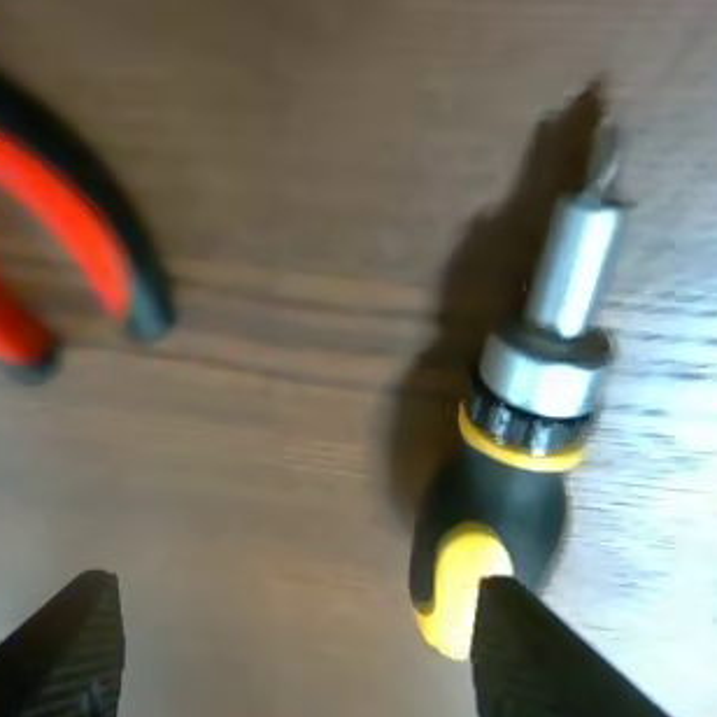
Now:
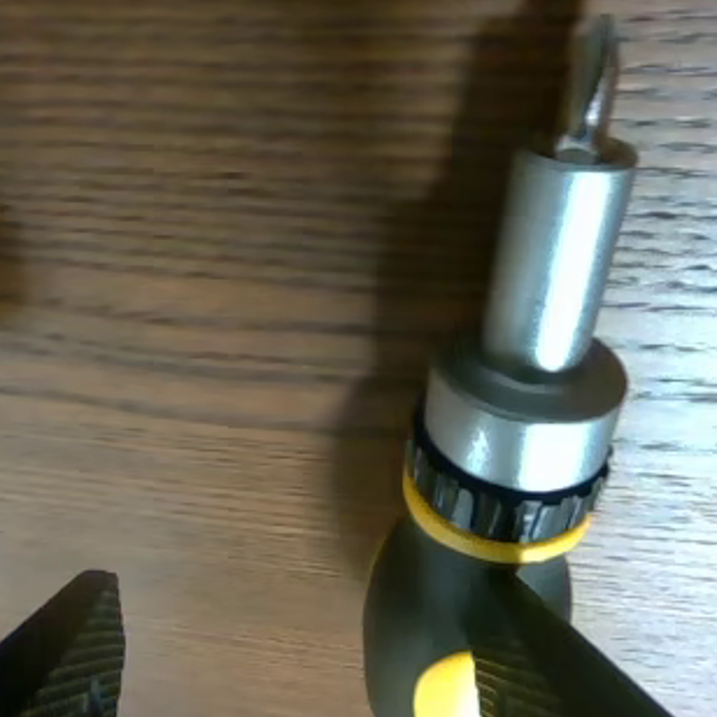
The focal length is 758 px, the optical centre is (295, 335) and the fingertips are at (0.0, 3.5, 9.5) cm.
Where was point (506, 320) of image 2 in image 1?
[540, 303]
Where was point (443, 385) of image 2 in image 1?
[496, 341]
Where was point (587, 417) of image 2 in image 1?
[588, 367]
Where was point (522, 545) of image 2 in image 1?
[538, 457]
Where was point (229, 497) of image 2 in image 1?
[316, 443]
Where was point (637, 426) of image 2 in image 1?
[639, 396]
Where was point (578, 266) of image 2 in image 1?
[590, 271]
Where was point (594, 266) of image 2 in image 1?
[601, 271]
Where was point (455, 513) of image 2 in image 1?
[494, 429]
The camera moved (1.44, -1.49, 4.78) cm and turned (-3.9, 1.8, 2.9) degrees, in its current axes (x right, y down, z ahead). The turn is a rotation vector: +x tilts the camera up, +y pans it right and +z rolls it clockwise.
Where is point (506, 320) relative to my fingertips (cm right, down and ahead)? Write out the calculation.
In image 1: (540, 303)
Lens distortion: small
With the camera's turn undone = (540, 303) rotated by (3.9, -1.8, -2.9) degrees = (512, 240)
Disparity in y = 240 − 320 = -80 px
Pixels from centre = 240 − 335 = -95 px
Depth = (focal length × move down − pixels from centre × move ahead) ÷ disparity = (758 × (-1.49) − (-95) × 4.78) ÷ (-80) = (-1129.42 − (-454.1)) ÷ (-80) = -675.32 ÷ (-80) = 8.4 cm
Right of the camera = (x − centre x) × depth ÷ focal length = (506 − 295) × 8.4 ÷ 758 = 2.3 cm
Down from the camera = (y − centre y) × depth ÷ focal length = (320 − 335) × 8.4 ÷ 758 = -0.2 cm
From the fingertips = (right, down, depth) − fingertips = (2.3, -0.2, 8.4) − (0.0, 3.5, 9.5) = (2.3, -3.7, -1.1) cm
Between the fingers? no
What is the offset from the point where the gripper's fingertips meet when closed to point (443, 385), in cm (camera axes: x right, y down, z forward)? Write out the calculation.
In image 1: (496, 341)
Lens distortion: small
With the camera's turn undone = (496, 341) rotated by (3.9, -1.8, -2.9) degrees = (470, 280)
Disparity in y = 280 − 385 = -105 px
Pixels from centre = 280 − 335 = -55 px
Depth = (focal length × move down − pixels from centre × move ahead) ÷ disparity = (758 × (-1.49) − (-55) × 4.78) ÷ (-105) = (-1129.42 − (-262.9)) ÷ (-105) = -866.52 ÷ (-105) = 8.3 cm
Right of the camera = (x − centre x) × depth ÷ focal length = (443 − 295) × 8.3 ÷ 758 = 1.6 cm
Down from the camera = (y − centre y) × depth ÷ focal length = (385 − 335) × 8.3 ÷ 758 = 0.5 cm
From the fingertips = (right, down, depth) − fingertips = (1.6, 0.5, 8.3) − (0.0, 3.5, 9.5) = (1.6, -3.0, -1.2) cm
Between the fingers? no
